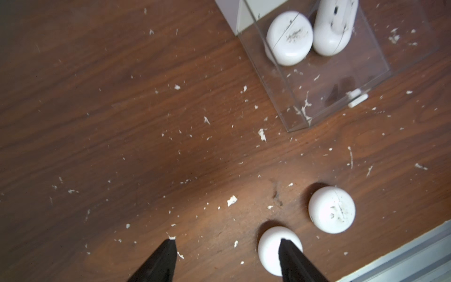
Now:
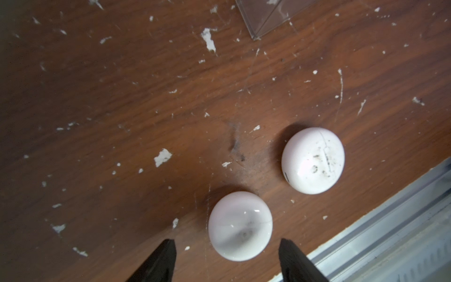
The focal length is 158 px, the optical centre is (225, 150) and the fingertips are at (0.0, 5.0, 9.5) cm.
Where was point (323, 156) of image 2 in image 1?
[338, 207]
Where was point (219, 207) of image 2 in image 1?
[265, 235]
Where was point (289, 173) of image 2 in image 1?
[313, 216]
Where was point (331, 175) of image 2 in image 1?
[345, 220]
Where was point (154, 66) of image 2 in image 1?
[231, 149]
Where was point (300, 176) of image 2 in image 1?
[321, 220]
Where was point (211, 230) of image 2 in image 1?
[260, 252]
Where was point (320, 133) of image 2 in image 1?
[334, 191]
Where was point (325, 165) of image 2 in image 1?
[340, 213]
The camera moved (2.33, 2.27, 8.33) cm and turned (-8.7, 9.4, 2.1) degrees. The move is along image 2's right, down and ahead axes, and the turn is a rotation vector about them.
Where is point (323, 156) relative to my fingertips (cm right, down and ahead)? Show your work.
Match in image 1: (338, 207)
Lens distortion: small
Without the rotation = (338, 207) rotated by (8.7, -9.4, -2.1) degrees = (301, 174)
Disparity in x = 301 - 323 = -22 px
Pixels from centre = 301 - 225 = 76 px
Depth = (focal length × move right - pixels from centre × move ahead) / disparity = (158 × 2.33 - 76 × 8.33) / (-22) = (368.14 - 633.08) / (-22) = -264.94 / (-22) = 12.0 cm
Right of the camera = (x - centre x) × depth / focal length = (323 - 225) × 12.0 / 158 = 7.4 cm
Down from the camera = (y - centre y) × depth / focal length = (156 - 150) × 12.0 / 158 = 0.5 cm
From the fingertips = (right, down, depth) - fingertips = (7.4, 0.5, 12.0) - (0.0, 5.0, 9.5) = (7.4, -4.5, 2.5) cm
Between the fingers? no
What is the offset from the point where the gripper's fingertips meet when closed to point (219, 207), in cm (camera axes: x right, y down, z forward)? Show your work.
Match in image 1: (265, 235)
Lens distortion: small
Without the rotation = (265, 235) rotated by (8.7, -9.4, -2.1) degrees = (239, 203)
Disparity in x = 239 - 219 = 20 px
Pixels from centre = 239 - 225 = 14 px
Depth = (focal length × move right - pixels from centre × move ahead) / disparity = (158 × 2.33 - 14 × 8.33) / 20 = (368.14 - 116.62) / 20 = 251.52 / 20 = 12.6 cm
Right of the camera ≈ -0.5 cm
Down from the camera ≈ 4.2 cm
From the fingertips = (right, down, depth) - fingertips = (-0.5, 4.2, 12.6) - (0.0, 5.0, 9.5) = (-0.5, -0.8, 3.1) cm
Between the fingers? no
